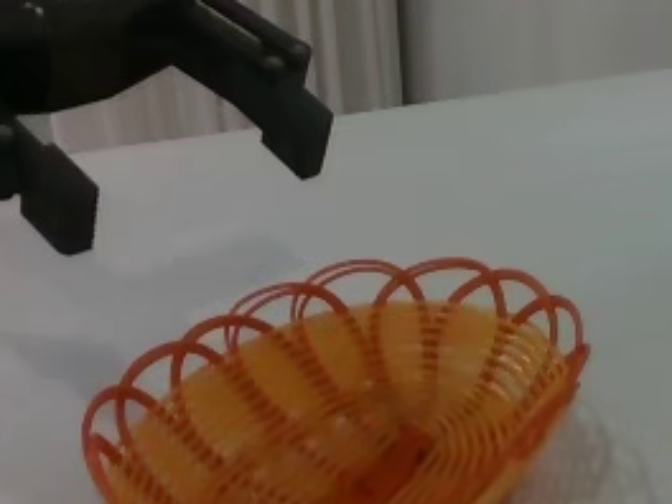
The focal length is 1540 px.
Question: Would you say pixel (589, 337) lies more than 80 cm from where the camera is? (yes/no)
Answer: No

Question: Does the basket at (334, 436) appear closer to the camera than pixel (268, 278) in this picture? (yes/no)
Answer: Yes

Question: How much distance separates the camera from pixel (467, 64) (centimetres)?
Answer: About 191.4 cm

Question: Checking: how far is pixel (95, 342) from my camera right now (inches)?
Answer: About 23.6 in

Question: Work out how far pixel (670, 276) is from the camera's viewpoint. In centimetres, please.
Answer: About 62.2 cm

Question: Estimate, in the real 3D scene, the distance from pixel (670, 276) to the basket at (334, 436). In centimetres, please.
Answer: About 18.8 cm

